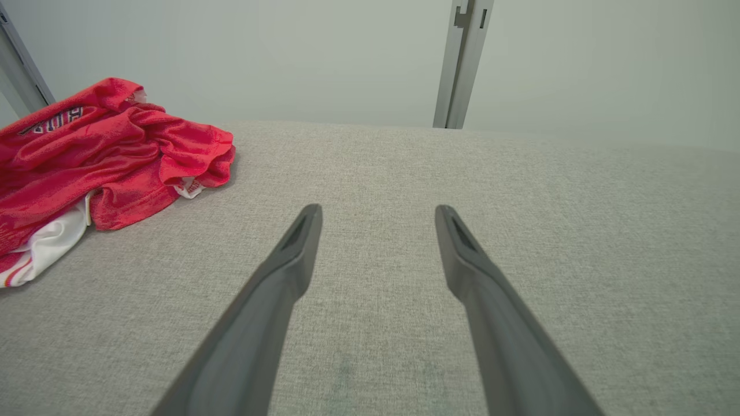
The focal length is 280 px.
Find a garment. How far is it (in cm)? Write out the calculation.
Pixel: (99, 162)
Endpoints: (61, 101), (124, 227)
Apparent span = √((124 − 61)² + (227 − 101)²) = 141 px
True span ≈ 11.0 cm
Distance = focal length × true span / apparent span = 280 × 11.0 / 141 = 21.8 cm
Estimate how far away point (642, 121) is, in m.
0.685
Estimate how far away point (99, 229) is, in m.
0.228
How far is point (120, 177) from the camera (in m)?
0.235
